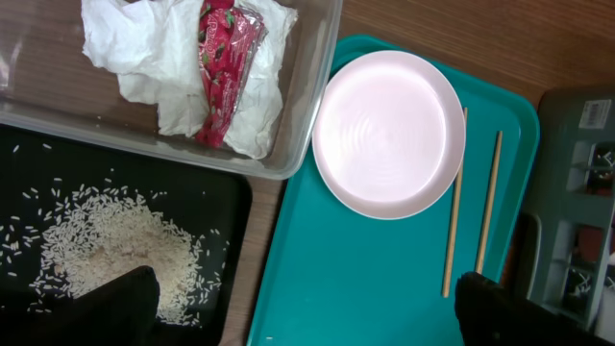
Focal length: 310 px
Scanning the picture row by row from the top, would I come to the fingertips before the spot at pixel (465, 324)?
yes
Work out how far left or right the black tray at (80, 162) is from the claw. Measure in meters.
left: 0.217 meters
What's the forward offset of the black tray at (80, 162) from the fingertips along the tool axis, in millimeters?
197 millimeters
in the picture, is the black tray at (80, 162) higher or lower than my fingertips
higher
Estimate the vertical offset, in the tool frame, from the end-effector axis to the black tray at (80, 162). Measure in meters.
down: 0.048 meters
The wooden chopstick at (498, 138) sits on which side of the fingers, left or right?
right
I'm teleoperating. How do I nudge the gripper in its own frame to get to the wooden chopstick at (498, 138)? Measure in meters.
right: 0.246 meters, down: 0.064 meters and forward: 0.311 meters
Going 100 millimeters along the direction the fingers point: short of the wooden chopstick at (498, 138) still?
yes
